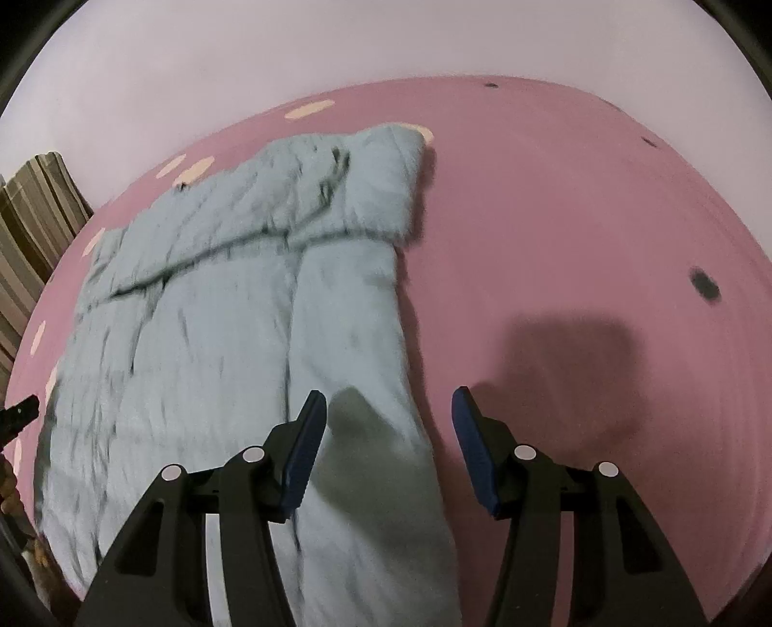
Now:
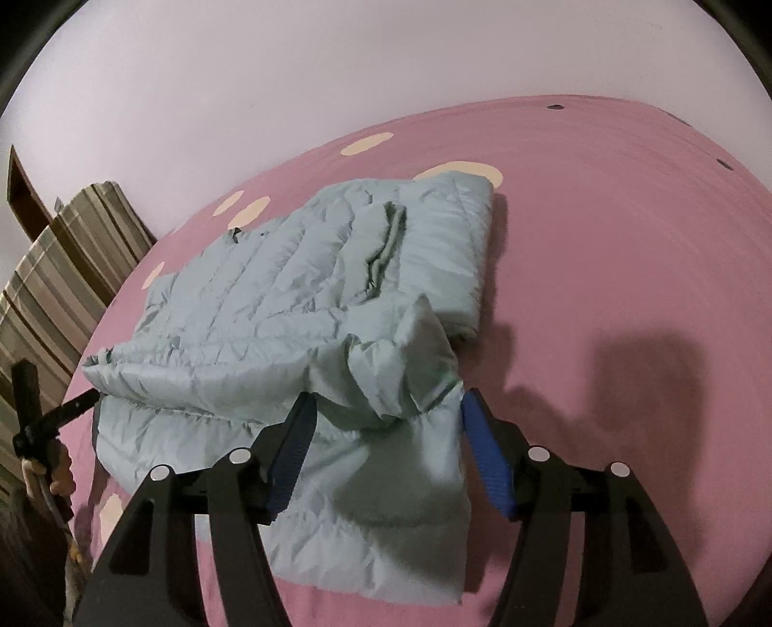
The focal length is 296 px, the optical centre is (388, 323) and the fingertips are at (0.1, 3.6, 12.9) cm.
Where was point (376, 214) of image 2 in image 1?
[322, 157]
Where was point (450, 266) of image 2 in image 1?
[389, 187]
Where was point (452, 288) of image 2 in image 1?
[390, 201]
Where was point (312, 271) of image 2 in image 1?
[268, 199]
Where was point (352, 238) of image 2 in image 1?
[302, 175]
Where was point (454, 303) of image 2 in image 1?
[391, 212]
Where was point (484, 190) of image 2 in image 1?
[417, 139]
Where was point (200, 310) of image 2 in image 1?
[156, 245]
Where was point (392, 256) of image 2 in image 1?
[339, 183]
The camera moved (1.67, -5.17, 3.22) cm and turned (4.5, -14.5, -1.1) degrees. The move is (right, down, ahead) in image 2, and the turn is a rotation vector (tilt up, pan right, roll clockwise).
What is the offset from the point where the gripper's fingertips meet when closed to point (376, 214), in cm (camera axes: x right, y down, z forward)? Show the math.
Match in image 1: (322, 157)
Lens distortion: too large to triangulate
Depth by eye ≈ 23.5 cm
Right of the camera ≈ -1.0 cm
Down from the camera ≈ -9.1 cm
From the fingertips = (right, down, depth) - fingertips = (-1.0, -9.1, 23.5) - (0.1, 3.6, 12.9) = (-1.1, -12.7, 10.6) cm
Between the fingers? no
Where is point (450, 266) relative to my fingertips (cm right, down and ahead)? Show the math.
Match in image 1: (389, 187)
Lens distortion: too large to triangulate
Depth by eye ≈ 17.9 cm
Right of the camera ≈ 3.9 cm
Down from the camera ≈ -3.5 cm
From the fingertips = (right, down, depth) - fingertips = (3.9, -3.5, 17.9) - (0.1, 3.6, 12.9) = (3.8, -7.1, 5.0) cm
Between the fingers? no
